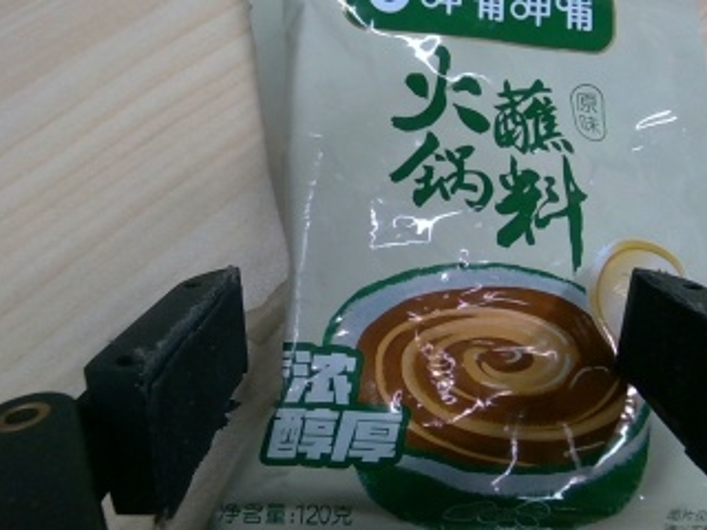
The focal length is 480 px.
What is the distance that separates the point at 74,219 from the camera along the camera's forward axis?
0.408 feet

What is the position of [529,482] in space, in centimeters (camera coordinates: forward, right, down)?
(8.8, 3.3, 4.1)

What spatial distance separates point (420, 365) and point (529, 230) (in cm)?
4.1

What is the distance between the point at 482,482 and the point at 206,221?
87mm

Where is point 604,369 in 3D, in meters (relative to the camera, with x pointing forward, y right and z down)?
(0.088, 0.048, 0.020)

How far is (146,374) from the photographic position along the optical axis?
0.207 ft

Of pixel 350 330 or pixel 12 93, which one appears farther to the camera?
pixel 12 93

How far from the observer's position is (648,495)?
0.085 meters

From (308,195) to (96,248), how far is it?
0.185 feet

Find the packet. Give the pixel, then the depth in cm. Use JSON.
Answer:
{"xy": [487, 221], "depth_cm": 10.7}

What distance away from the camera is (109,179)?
12.8 centimetres

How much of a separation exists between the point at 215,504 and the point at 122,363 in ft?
0.152

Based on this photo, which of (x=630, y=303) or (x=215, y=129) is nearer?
(x=630, y=303)

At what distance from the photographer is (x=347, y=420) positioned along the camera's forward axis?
89 mm

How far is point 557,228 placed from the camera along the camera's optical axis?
0.108m

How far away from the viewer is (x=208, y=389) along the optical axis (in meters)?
0.079

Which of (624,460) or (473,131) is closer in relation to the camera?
(624,460)

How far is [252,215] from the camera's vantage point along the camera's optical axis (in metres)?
0.123
